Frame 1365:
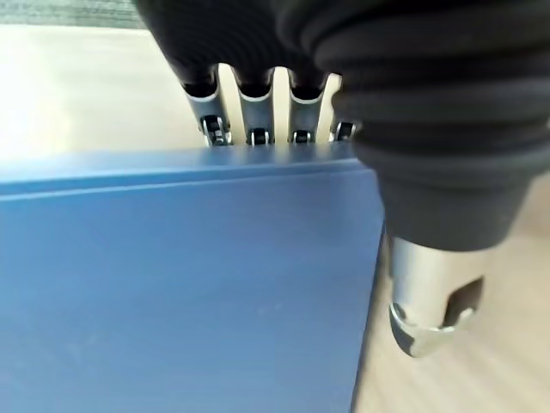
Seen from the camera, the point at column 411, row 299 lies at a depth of 8.2 centimeters.
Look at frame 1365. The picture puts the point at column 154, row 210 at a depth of 9.1 centimeters.
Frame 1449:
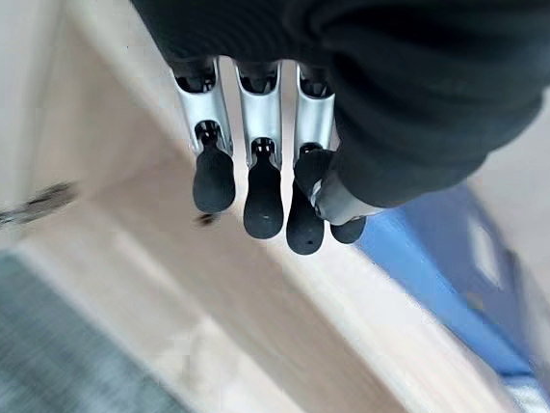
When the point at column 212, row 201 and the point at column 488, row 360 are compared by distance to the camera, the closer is the point at column 212, row 201.
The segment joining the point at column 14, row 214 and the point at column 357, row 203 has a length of 38.7 centimeters.
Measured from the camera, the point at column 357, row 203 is 8.4 centimeters away.
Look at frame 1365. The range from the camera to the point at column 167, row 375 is 13.7 centimeters.
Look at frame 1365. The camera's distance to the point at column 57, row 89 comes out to 12.7 centimeters.
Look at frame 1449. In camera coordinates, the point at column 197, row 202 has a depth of 12.2 centimeters.
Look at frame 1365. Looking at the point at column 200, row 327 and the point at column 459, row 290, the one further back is the point at column 200, row 327.
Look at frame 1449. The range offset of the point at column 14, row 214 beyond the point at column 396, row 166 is 26.8 centimeters.
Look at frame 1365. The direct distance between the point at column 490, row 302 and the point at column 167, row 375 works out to 14.3 centimeters.
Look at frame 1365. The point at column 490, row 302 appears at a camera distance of 6.9 centimeters.
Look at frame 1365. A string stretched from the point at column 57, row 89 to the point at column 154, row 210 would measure 9.4 centimeters.
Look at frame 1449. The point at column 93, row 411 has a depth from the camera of 43.0 centimeters.
